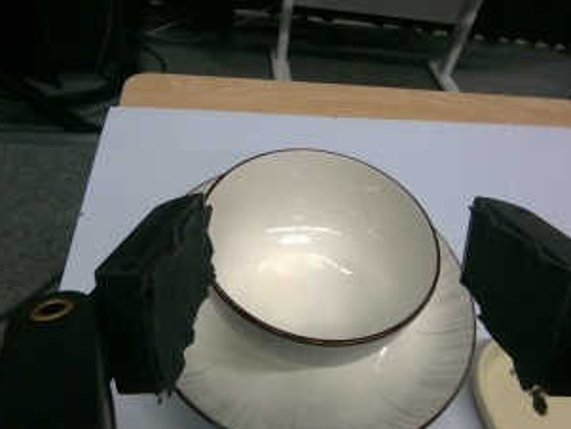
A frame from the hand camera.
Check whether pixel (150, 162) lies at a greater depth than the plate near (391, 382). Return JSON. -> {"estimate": true}
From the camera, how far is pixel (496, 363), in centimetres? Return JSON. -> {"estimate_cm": 22.8}
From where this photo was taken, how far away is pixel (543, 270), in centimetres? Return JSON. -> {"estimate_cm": 7.3}
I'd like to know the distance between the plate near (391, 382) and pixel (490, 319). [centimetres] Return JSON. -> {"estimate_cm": 13.5}
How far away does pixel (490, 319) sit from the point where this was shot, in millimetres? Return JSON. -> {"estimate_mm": 90}
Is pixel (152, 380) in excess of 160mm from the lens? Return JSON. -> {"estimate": false}
